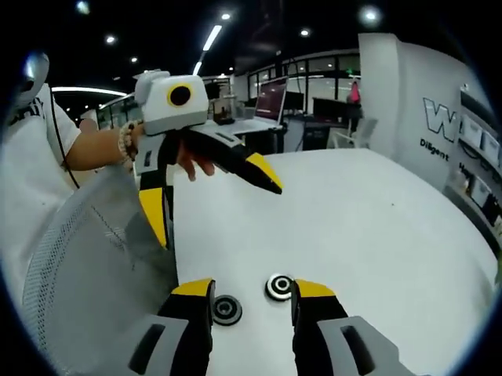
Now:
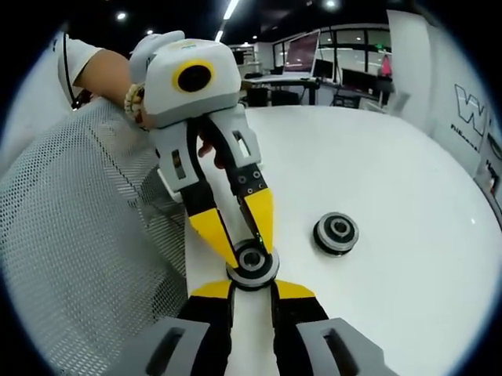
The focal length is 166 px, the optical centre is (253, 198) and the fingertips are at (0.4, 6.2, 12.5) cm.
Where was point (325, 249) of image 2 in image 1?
[273, 298]
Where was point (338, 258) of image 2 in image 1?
[284, 303]
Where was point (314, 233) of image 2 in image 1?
[265, 288]
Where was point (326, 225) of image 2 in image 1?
[273, 284]
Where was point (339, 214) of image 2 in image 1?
[282, 274]
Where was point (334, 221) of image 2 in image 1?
[278, 280]
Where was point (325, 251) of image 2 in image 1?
[274, 299]
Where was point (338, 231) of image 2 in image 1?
[281, 287]
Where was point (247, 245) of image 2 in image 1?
[222, 299]
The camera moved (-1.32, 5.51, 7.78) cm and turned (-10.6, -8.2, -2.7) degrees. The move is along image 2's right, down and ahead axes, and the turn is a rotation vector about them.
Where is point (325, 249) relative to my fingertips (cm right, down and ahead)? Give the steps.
Match in image 1: (273, 298)
Lens distortion: too large to triangulate
Depth by eye ≈ 13.3 cm
Right of the camera ≈ 6.4 cm
Down from the camera ≈ 4.6 cm
Offset = (right, down, depth) − fingertips = (6.4, 4.6, 13.3) − (0.4, 6.2, 12.5) = (6.0, -1.6, 0.8) cm
Would closing now pinch that exact spot? no
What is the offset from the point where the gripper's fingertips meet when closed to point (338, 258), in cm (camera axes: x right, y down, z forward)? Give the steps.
Match in image 1: (284, 303)
Lens distortion: too large to triangulate
Depth by eye ≈ 13.4 cm
Right of the camera ≈ 8.0 cm
Down from the camera ≈ 5.7 cm
Offset = (right, down, depth) − fingertips = (8.0, 5.7, 13.4) − (0.4, 6.2, 12.5) = (7.6, -0.5, 0.9) cm
Would closing now pinch that exact spot? no
